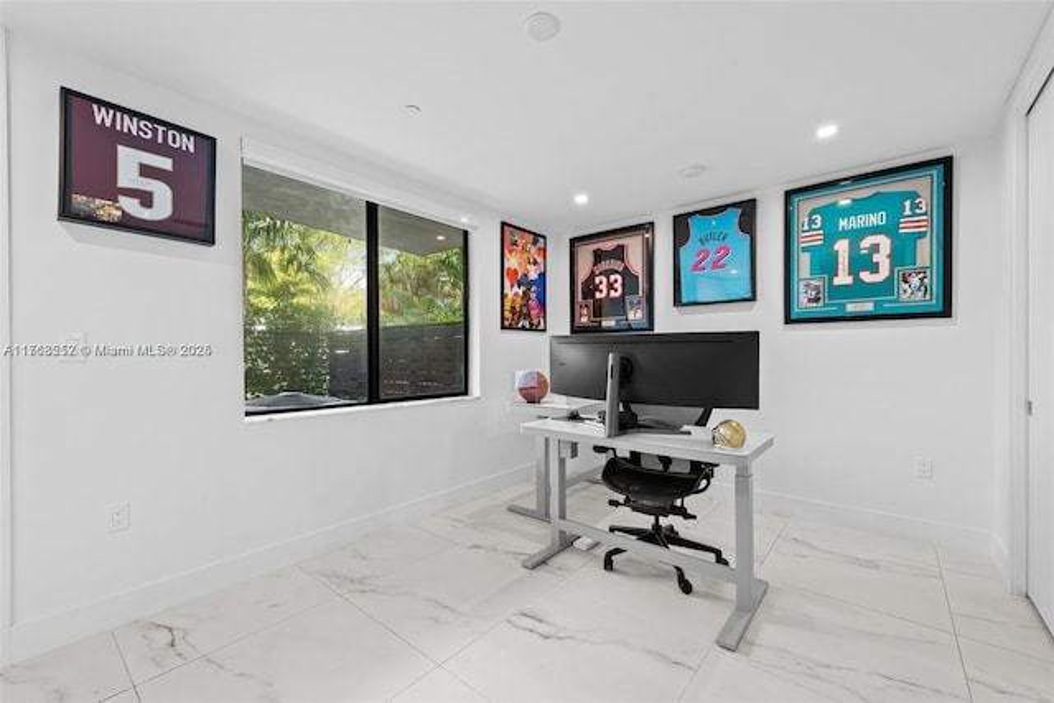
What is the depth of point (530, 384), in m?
3.375
